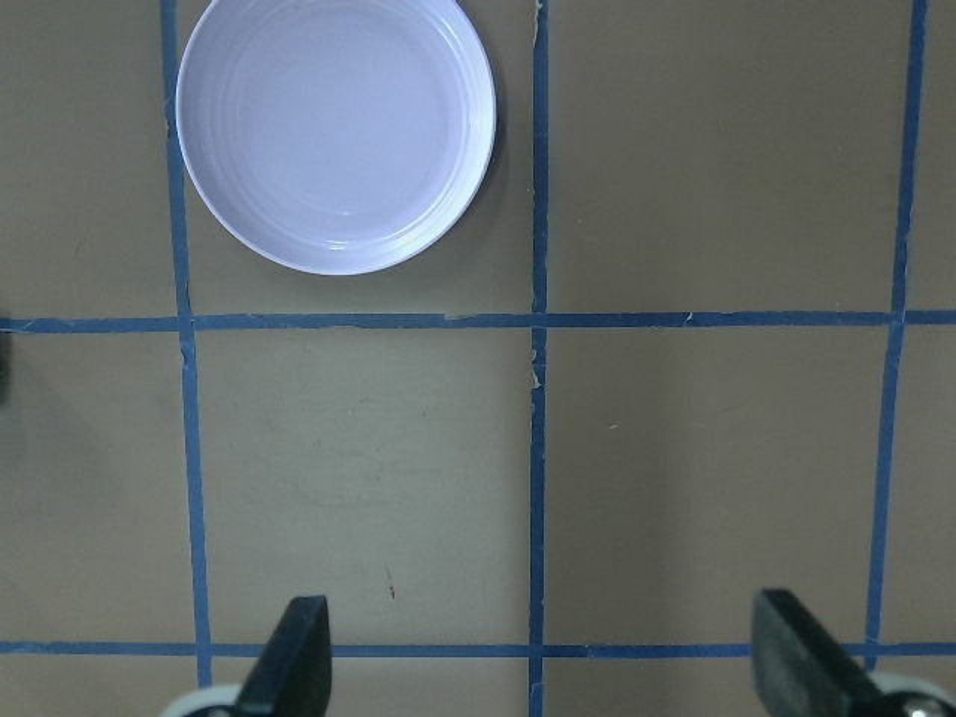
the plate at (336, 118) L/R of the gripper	left
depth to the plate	45.4 cm
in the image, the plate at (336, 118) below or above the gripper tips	above
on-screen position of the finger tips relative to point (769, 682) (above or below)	above
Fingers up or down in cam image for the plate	up
